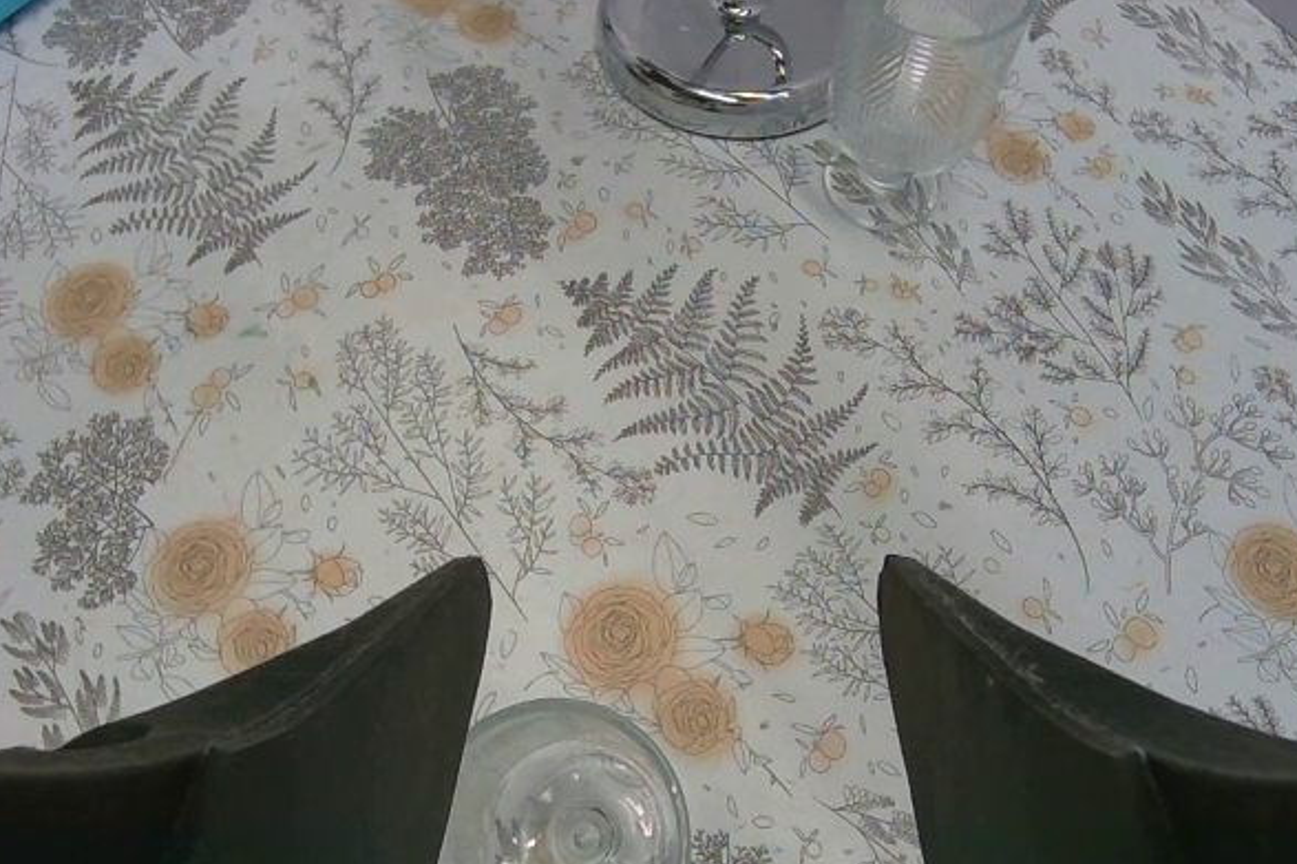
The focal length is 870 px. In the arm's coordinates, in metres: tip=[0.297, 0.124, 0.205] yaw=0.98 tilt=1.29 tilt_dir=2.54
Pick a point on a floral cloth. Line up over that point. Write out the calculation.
Floral cloth: pixel (359, 301)
Where the gripper would land: (678, 727)
Error right in the picture ~ -0.146 m
Error up in the picture ~ 0.184 m
Picture right, in the arm's axes = (cos(yaw), sin(yaw)) = (cos(0.98), sin(0.98)) = (0.557, 0.830)
Picture up, in the arm's axes = (-sin(yaw), cos(yaw)) = (-0.830, 0.557)
Move = error right * picture right + error up * picture up = -0.146 * (0.557, 0.830) + 0.184 * (-0.830, 0.557) = (-0.234, -0.019) m
New position = tip + move = (0.297, 0.124) + (-0.234, -0.019) = (0.063, 0.105) m
Distance to move = sqrt((-0.234)**2 + (-0.019)**2) = 0.235 m
Lined up to begin with (within 0.02 m)? 0.235 >= 0.02, so no
